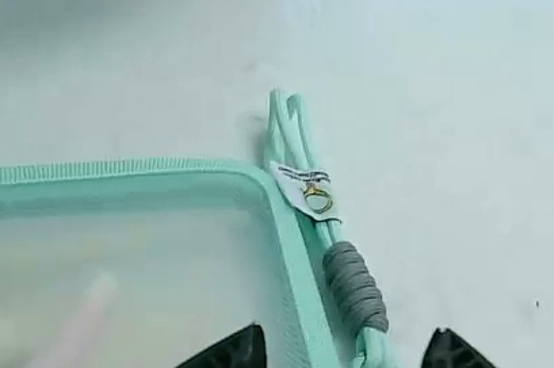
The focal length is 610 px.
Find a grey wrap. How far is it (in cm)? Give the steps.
Location: (354, 287)
Edges: (335, 298), (375, 280)
Span in pixels = sqrt((375 - 335)^2 + (298 - 280)^2) = 44 px
True span ≈ 1.5 cm
Depth = focal length * true span / span in pixels = 610 * 1.5 / 44 = 20.8 cm
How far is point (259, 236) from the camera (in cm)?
24.1
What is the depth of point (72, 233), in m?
0.247
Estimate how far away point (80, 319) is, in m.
0.223
